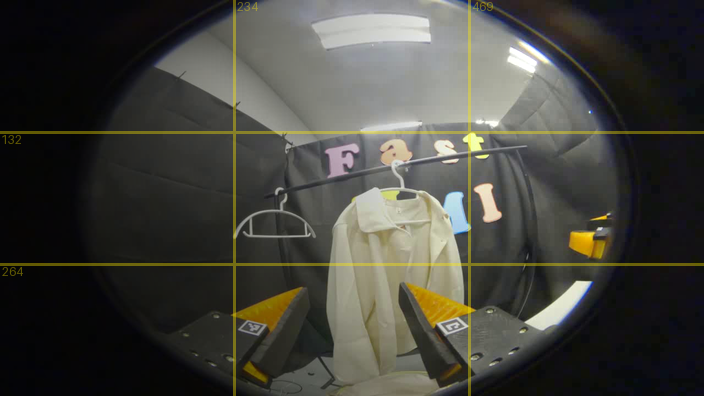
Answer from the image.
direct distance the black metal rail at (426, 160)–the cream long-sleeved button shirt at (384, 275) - 419 millimeters
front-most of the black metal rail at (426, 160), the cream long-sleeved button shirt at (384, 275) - the cream long-sleeved button shirt
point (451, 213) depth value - 1109 millimeters
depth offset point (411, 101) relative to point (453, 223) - 1280 millimeters
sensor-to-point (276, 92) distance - 2161 millimeters
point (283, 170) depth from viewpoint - 1526 millimeters
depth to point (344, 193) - 1341 millimeters
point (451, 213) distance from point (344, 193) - 819 millimeters
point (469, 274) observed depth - 918 millimeters
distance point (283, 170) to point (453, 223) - 1510 millimeters
